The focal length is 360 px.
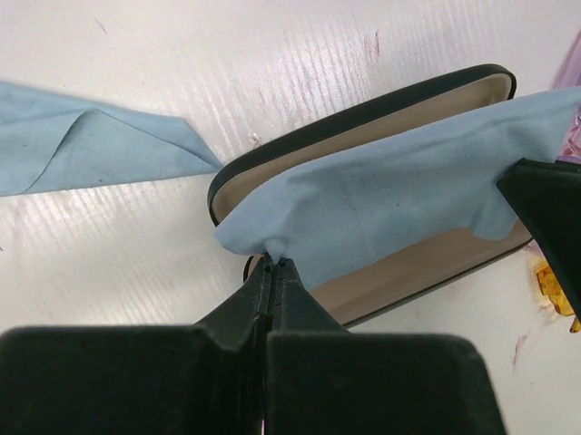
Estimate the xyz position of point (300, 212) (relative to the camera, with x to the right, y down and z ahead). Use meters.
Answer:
(0.003, -0.004, 0.136)

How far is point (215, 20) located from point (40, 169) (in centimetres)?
11.4

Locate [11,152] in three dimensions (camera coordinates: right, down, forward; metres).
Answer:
(-0.134, -0.033, 0.168)

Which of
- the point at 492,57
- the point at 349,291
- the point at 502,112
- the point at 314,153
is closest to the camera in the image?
the point at 502,112

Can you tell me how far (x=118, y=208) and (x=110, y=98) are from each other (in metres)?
0.056

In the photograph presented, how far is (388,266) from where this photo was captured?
17.5cm

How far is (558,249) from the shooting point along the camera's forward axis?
4.90 inches

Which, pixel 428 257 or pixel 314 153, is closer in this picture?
pixel 314 153

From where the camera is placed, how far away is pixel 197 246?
20.0 centimetres

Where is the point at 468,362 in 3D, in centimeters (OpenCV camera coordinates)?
(1.6, 1.3, 3.2)

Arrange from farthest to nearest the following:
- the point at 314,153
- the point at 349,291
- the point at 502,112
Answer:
the point at 349,291 > the point at 314,153 > the point at 502,112

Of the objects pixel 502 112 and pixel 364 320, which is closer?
pixel 502 112

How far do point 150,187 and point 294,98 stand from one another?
0.298ft

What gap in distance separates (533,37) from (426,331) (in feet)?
0.631

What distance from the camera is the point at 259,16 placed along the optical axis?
179mm

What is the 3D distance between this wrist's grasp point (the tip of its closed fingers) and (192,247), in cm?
7.1

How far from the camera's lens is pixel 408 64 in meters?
0.198

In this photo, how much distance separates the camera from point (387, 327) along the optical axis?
23.3cm

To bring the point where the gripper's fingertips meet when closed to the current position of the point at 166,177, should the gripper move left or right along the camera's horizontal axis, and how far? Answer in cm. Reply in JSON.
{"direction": "left", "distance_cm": 6.0}

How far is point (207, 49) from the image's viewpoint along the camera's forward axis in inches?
7.04

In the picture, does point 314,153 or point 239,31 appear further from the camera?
point 239,31

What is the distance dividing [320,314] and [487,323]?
0.691ft

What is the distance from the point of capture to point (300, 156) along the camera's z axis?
0.152m

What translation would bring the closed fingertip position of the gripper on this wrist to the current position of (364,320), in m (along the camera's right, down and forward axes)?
(0.043, 0.032, 0.035)

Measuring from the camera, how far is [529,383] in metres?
0.265

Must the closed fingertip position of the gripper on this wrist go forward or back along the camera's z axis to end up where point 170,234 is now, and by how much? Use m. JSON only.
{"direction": "forward", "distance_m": 0.047}
